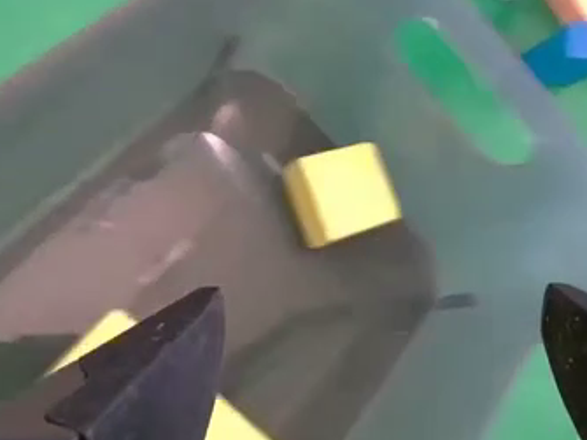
What's the as-the-crow-flies distance from point (155, 151) to the yellow cube at (340, 191) (cm)? 6.4 cm
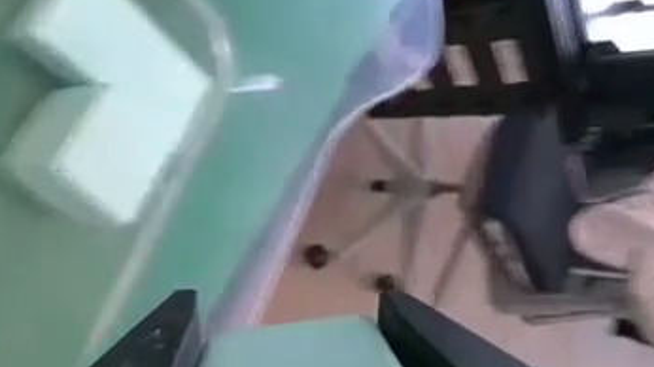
What's the as-the-crow-flies distance from point (547, 195) to point (594, 63) (cm)? 92.8 cm
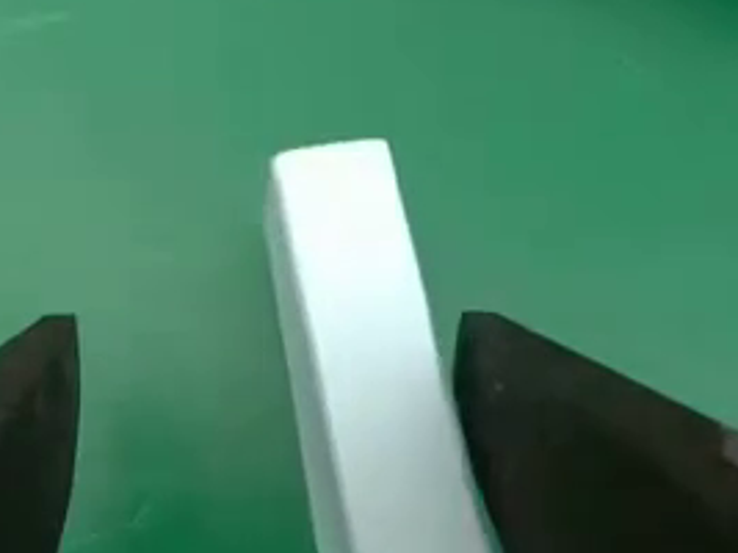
What's the as-the-crow-flies distance from the mint green bar at (371, 405) to point (194, 385) (cm)? 3.0 cm
